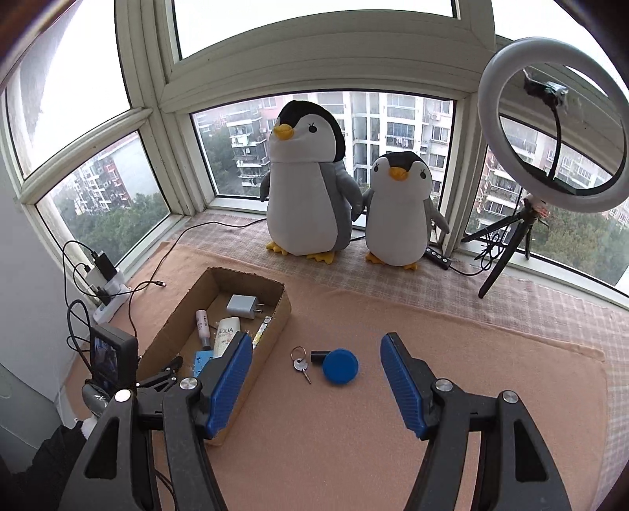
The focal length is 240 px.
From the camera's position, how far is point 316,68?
295 mm

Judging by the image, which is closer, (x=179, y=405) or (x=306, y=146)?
(x=179, y=405)

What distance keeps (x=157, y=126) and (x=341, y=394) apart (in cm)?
74.4

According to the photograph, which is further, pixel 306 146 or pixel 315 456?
pixel 306 146

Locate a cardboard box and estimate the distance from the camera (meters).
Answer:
[173, 326], 0.352 meters

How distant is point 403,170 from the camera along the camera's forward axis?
33.0 cm

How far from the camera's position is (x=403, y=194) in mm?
353

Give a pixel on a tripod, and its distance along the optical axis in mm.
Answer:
(504, 258), 334 mm

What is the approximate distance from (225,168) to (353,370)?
61.4 cm

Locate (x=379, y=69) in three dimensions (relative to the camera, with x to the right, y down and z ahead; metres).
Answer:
(0.096, -0.310, 0.263)

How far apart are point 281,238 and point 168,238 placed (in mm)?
388

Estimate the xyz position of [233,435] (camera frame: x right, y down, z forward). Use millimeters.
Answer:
(-116, 228, 270)

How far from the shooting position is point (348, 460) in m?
0.240

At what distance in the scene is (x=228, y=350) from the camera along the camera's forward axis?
0.312 ft

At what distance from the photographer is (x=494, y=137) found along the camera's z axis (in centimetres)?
22.1

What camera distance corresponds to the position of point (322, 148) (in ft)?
1.197

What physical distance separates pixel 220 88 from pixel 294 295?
1.495ft

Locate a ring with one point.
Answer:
(300, 364)

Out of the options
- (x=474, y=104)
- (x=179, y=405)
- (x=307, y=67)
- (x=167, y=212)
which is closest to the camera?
(x=179, y=405)

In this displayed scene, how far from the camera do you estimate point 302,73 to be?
1.014ft
